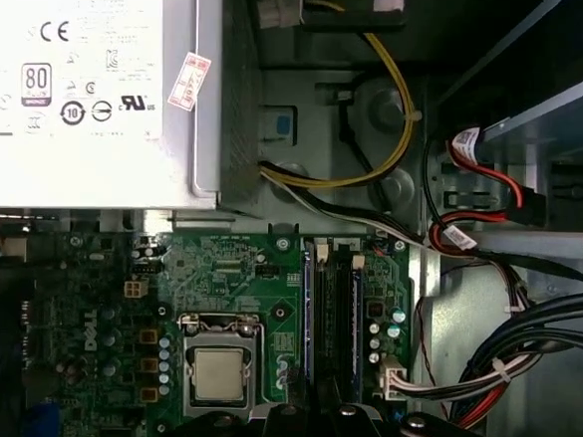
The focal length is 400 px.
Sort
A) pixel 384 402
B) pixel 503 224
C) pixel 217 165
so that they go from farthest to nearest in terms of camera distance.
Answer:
pixel 384 402, pixel 503 224, pixel 217 165

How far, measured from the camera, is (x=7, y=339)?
0.626ft

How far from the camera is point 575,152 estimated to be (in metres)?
0.214

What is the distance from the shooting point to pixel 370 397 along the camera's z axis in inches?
9.27

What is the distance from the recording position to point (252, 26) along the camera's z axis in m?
0.181

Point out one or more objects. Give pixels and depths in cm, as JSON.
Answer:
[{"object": "power supply", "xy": [79, 84], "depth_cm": 10.8}]

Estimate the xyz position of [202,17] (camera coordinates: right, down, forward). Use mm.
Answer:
(-24, -55, 108)

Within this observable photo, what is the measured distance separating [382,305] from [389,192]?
72 millimetres

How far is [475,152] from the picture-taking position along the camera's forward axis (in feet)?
0.628

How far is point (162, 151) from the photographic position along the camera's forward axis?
10.7 cm

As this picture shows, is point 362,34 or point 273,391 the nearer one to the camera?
point 362,34

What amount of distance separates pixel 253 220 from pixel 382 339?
4.29 inches

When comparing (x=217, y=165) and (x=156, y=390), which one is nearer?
(x=217, y=165)

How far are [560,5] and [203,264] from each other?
0.211 m

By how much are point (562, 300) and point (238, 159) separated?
0.161 meters

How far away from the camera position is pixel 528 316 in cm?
19.1

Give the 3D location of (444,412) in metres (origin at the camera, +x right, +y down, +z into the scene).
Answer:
(0.089, 0.113, 0.227)

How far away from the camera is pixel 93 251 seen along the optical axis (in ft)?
0.816
